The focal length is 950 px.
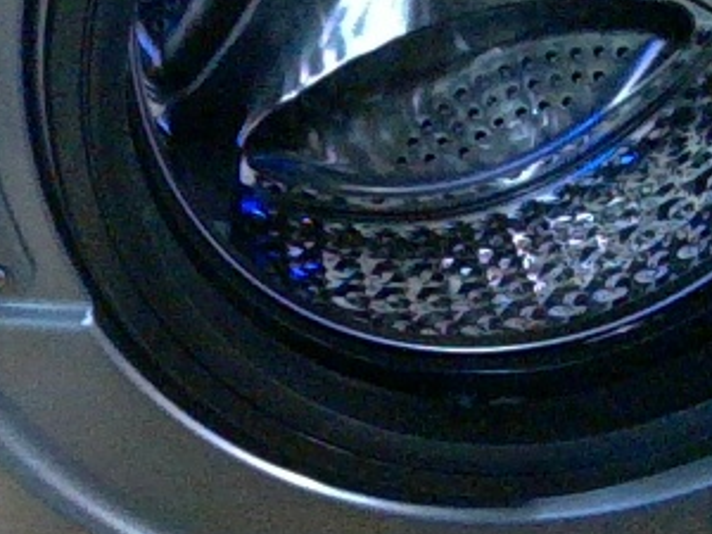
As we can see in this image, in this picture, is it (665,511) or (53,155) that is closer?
(53,155)

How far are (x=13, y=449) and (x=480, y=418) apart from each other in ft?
0.70

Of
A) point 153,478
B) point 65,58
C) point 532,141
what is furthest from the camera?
point 532,141

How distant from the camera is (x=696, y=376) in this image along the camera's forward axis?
1.459ft

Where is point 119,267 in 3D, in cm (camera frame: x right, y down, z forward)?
(-8.9, 0.0, 35.2)

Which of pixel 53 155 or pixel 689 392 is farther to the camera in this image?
pixel 689 392

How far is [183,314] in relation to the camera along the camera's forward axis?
1.209ft

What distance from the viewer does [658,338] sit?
1.537 ft

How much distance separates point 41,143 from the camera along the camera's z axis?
320 millimetres

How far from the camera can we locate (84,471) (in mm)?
392

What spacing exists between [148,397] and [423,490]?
0.433 ft

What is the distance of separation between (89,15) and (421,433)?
0.764ft

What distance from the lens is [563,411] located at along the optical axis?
18.01 inches

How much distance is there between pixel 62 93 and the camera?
314mm

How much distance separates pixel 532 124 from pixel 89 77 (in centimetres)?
58.1

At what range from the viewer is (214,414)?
39.8 centimetres

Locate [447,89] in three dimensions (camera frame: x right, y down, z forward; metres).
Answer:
(0.075, -0.149, 0.821)

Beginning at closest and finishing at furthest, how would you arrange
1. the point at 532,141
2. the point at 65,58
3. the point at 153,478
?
the point at 65,58, the point at 153,478, the point at 532,141

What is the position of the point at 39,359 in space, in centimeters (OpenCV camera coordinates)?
(-12.5, 3.7, 36.2)

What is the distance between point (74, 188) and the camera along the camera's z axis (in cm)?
33.1

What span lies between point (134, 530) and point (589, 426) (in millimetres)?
212

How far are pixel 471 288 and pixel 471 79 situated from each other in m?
0.18
